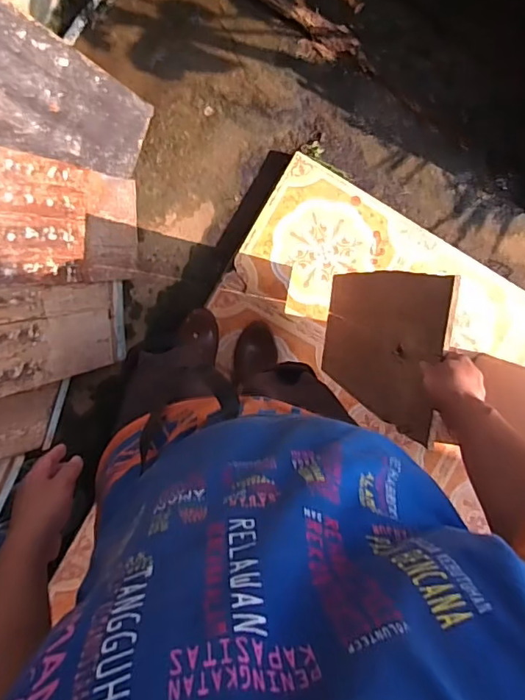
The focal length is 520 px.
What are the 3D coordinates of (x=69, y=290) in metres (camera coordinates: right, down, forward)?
(-0.451, -0.147, 1.203)

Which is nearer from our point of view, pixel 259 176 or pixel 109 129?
pixel 109 129

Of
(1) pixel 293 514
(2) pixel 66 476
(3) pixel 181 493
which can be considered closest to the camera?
(1) pixel 293 514

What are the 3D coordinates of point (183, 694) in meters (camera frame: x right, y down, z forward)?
(-0.031, 0.131, 0.225)

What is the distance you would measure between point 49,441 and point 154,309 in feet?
1.412

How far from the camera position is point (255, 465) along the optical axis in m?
0.403

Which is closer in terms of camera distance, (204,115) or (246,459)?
(246,459)

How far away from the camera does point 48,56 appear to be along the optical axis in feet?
3.187

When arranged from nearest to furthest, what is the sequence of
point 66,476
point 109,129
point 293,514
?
point 293,514 → point 66,476 → point 109,129

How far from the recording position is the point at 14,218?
3.318 ft

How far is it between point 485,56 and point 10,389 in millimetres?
1441

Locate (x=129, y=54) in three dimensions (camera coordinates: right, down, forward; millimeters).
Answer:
(-354, -787, 1269)

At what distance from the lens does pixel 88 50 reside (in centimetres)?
123.2

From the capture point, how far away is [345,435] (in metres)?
0.442

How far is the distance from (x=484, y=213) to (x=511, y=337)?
0.366 meters

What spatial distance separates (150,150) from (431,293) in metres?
0.910

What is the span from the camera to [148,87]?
1.298 meters

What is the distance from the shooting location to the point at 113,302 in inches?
52.79

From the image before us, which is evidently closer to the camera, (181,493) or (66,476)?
(181,493)

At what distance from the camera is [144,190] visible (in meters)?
1.338

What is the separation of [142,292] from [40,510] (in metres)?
0.867

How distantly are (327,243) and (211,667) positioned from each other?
122.5 cm

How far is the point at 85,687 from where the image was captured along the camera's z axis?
9.38 inches
